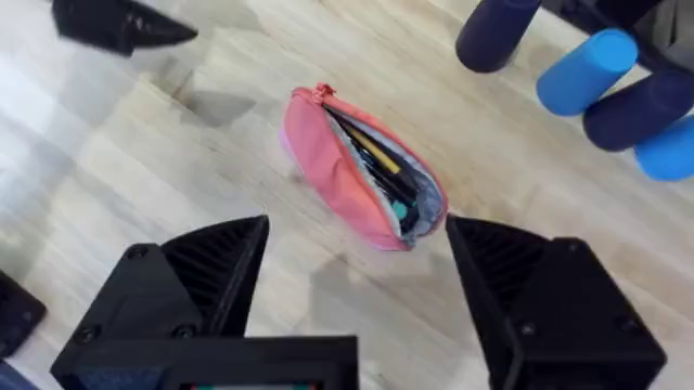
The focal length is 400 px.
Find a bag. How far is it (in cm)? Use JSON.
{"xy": [347, 179], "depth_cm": 43.5}
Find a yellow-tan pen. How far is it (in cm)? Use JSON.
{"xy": [372, 150], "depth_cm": 46.2}
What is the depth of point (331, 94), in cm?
43.1
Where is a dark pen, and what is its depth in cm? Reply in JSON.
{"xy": [392, 182], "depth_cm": 47.1}
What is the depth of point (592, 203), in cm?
50.3
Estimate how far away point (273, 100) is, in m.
0.524
